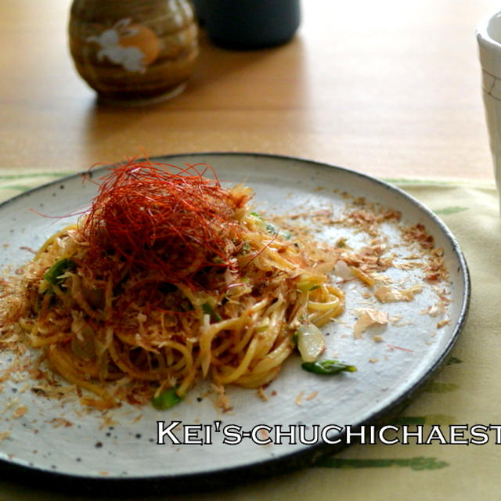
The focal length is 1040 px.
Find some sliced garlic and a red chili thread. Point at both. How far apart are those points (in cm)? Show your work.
Sliced garlic: at (310, 342), depth ≈ 45.7 cm
Red chili thread: at (162, 220), depth ≈ 48.4 cm
Difference in the image plane ≈ 8.6 cm
Depth difference = 48.4 - 45.7 = 2.7 cm
Total distance = √(difference in the image plane² + depth difference²) = √(8.6² + 2.7²) = 9.0 cm
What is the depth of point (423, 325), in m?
0.458
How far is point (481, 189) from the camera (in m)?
0.598
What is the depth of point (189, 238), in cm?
48.0
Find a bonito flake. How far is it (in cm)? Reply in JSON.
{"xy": [369, 320], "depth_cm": 46.5}
